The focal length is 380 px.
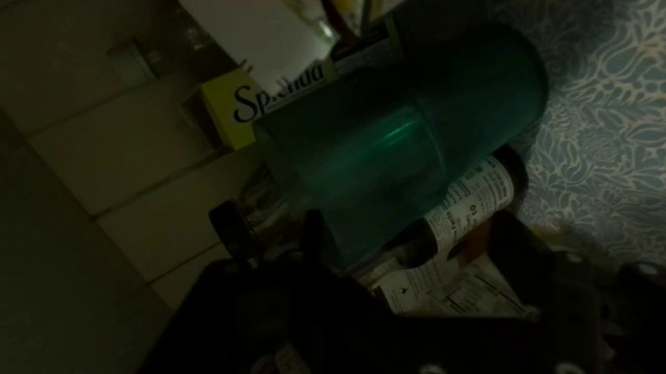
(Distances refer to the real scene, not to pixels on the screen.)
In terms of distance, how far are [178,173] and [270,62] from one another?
0.257 m

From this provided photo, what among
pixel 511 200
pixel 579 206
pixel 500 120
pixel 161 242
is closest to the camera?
pixel 500 120

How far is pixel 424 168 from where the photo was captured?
0.172 metres

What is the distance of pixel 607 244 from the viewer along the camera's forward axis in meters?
0.222

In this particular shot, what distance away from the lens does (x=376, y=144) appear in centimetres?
15.9

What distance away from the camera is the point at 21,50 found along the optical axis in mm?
278

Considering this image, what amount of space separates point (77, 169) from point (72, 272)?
8.6 cm

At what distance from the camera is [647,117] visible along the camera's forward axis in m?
0.166

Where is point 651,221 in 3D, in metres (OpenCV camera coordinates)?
(0.157, 0.016, 0.190)

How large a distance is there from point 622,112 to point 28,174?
0.377 meters

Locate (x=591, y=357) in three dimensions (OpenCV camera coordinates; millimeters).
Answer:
(48, 32, 72)

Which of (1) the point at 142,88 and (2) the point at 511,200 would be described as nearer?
(2) the point at 511,200

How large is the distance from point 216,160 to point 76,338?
0.170 m

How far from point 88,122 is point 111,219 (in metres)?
0.088

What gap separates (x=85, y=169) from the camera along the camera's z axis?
1.042 feet

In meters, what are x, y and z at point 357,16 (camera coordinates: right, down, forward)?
(0.006, -0.048, 0.107)

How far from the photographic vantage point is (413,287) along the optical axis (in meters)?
0.273

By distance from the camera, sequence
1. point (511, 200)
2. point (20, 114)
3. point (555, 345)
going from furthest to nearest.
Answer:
point (20, 114) > point (511, 200) > point (555, 345)

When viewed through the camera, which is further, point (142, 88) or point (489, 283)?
point (142, 88)

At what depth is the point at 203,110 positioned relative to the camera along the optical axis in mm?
268

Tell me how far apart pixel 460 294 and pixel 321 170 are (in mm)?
140

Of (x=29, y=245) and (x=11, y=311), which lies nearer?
(x=11, y=311)

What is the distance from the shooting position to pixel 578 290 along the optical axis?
96 millimetres
